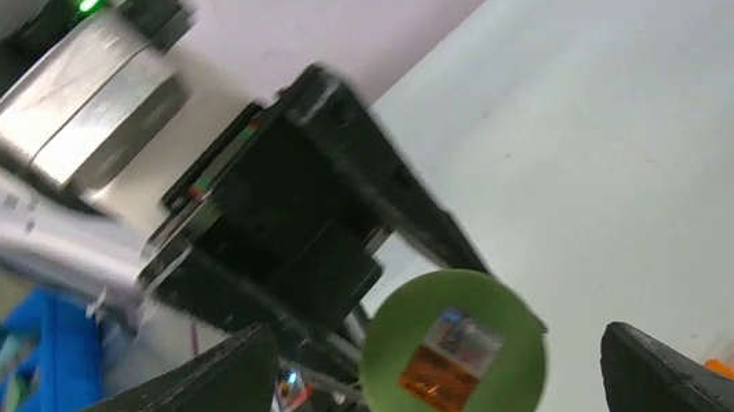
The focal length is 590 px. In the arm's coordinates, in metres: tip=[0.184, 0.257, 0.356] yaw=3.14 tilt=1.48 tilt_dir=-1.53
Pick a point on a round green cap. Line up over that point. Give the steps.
Round green cap: pixel (453, 363)
Going straight down, the gripper lands at: (452, 343)
Offset right in the image ≈ -0.001 m
Offset up in the image ≈ -0.004 m
Image right, in the arm's axes = (cos(yaw), sin(yaw)) = (cos(3.14), sin(3.14)) = (-1.000, 0.002)
Image up, in the arm's axes = (-sin(yaw), cos(yaw)) = (-0.002, -1.000)
Move = offset right × image right + offset up × image up = -0.001 × (-1.000, 0.002) + (-0.004) × (-0.002, -1.000) = (0.001, 0.004) m
New position = tip + move = (0.184, 0.257) + (0.001, 0.004) = (0.185, 0.261) m
Distance to move = √(0.001² + 0.004²) = 0.004 m
Lined up already (within 0.02 m)? 0.004 < 0.02, so yes
